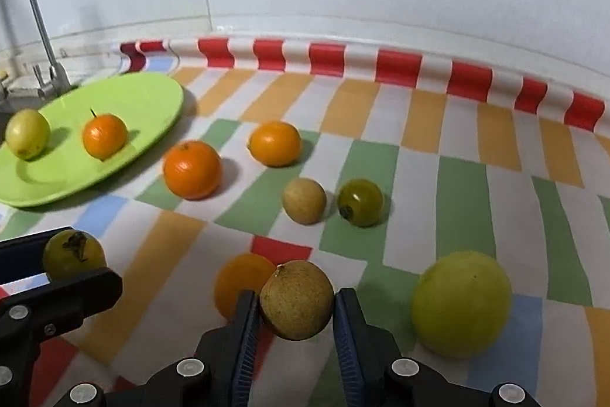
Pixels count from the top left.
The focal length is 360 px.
[request] If the small tan fruit @ (295, 300) got shoved toward the green fruit @ (461, 302), would it move to the right from the camera's view?
[reply] yes
[request] Sweeping sideways from the photo's centre, which direction gets you to the edge without ever passing the green fruit @ (461, 302), right or left?
[reply] left
